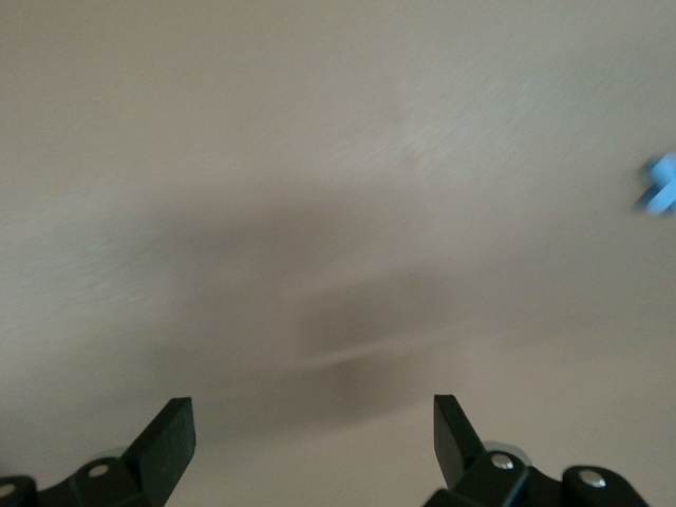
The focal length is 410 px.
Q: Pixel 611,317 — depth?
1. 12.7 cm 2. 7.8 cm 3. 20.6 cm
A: 3.
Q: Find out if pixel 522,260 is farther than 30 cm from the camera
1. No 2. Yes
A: 1.
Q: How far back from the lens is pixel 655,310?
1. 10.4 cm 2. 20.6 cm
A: 2.
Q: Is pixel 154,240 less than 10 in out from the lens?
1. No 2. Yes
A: 2.
